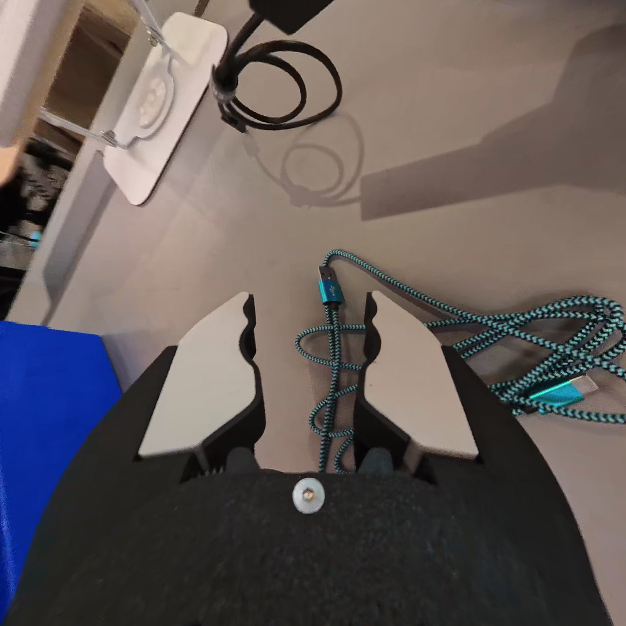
Pixel (x=313, y=239) and pixel (x=270, y=585): which is further from the camera?
pixel (x=313, y=239)
Camera distance of pixel (x=385, y=440)? I need it in centimetres. Leave out the unit.
6.8
Tell me the distance from the viewpoint to pixel (x=49, y=216). I need it in centimetres. Leave out the unit.
212.3
